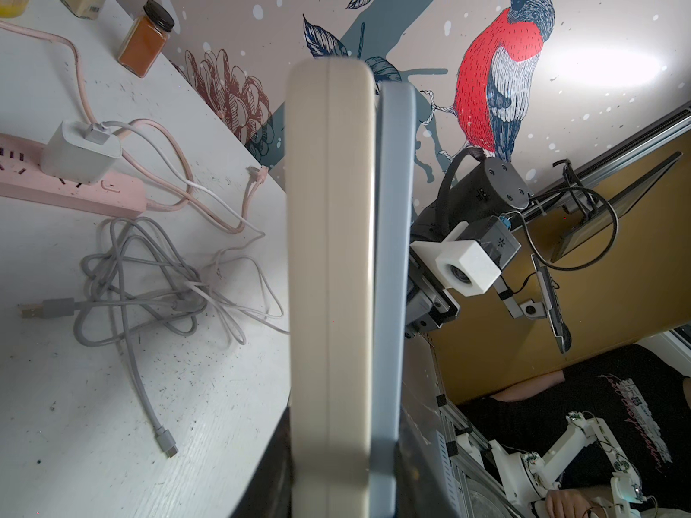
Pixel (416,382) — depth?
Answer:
799 millimetres.
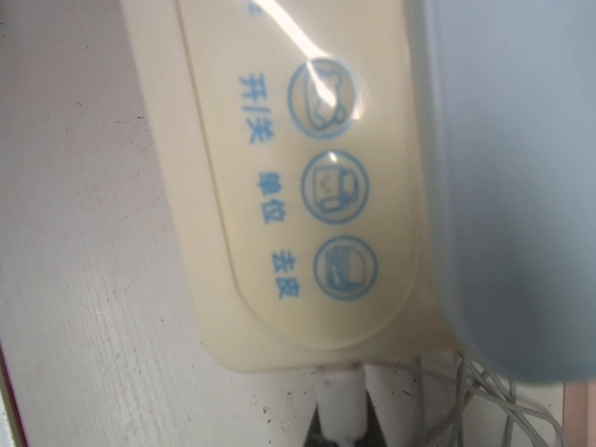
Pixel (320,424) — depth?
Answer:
75 millimetres.
